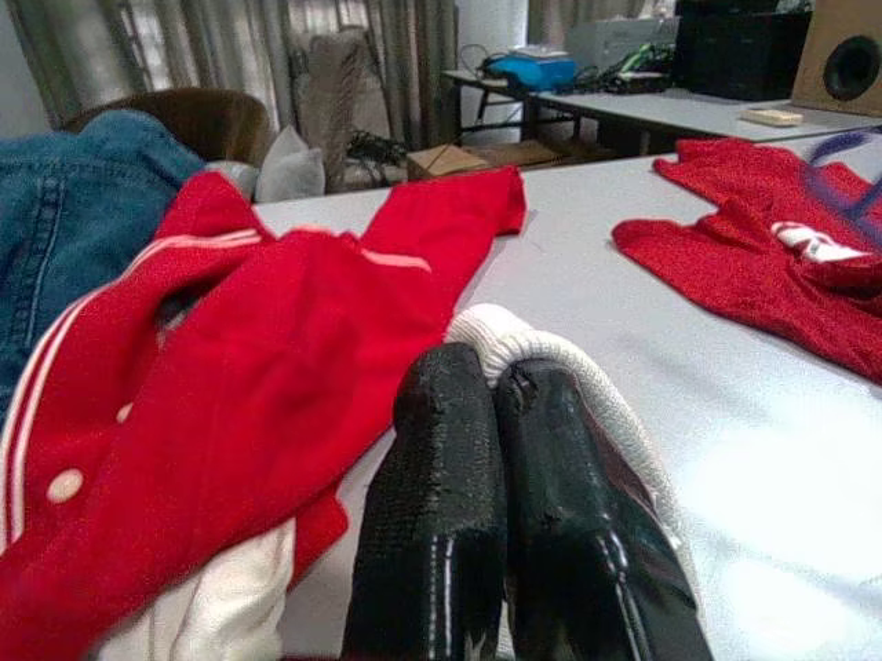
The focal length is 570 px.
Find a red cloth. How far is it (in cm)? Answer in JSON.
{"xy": [258, 398], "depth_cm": 23.7}
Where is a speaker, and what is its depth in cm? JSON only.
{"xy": [841, 72], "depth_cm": 102.8}
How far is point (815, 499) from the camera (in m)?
0.258
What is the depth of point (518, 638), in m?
0.065
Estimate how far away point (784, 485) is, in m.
0.266
